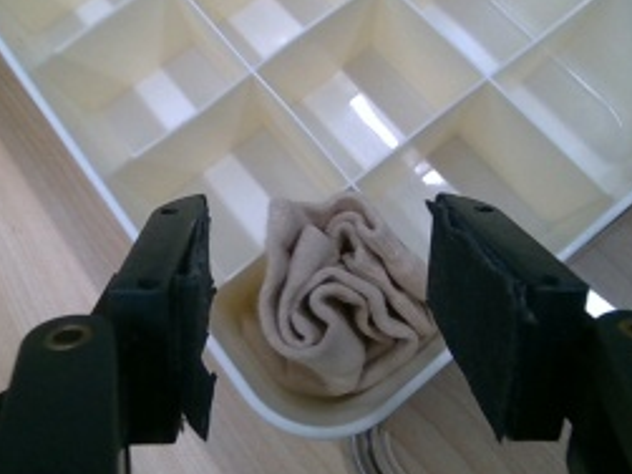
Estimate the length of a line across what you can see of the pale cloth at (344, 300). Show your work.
Physical size ≈ 6.1 cm
Edge pixels: (333, 196), (354, 392)
Size in the image = √((354 - 333)² + (392 - 196)²) = 197 px
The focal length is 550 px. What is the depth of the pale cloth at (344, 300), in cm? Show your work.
Depth = focal length · physical size / size in the image = 550 · 6.1 / 197 = 17.0 cm
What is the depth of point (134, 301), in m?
0.071
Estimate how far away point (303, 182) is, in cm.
24.2
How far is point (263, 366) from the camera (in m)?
0.169
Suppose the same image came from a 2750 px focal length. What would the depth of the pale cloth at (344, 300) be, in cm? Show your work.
Depth = focal length · physical size / size in the image = 2750 · 6.1 / 197 = 85.2 cm
